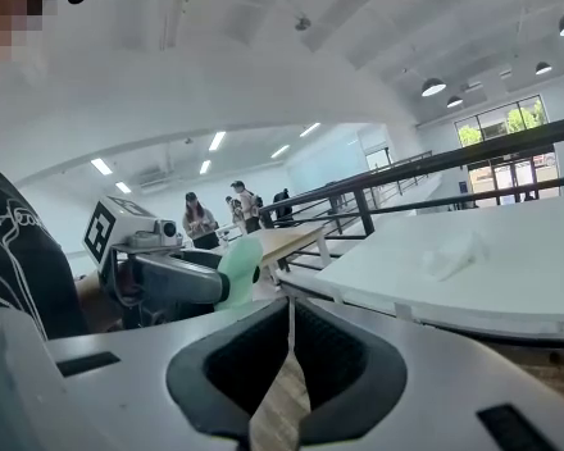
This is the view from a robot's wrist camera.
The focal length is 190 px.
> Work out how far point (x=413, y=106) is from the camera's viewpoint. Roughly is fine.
228 inches
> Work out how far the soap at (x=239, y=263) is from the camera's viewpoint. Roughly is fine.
6 inches
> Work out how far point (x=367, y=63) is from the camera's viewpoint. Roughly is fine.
149 inches
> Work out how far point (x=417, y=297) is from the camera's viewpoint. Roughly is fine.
15 inches
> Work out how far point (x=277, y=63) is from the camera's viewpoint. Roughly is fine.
109 inches
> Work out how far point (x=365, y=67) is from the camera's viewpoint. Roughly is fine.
156 inches
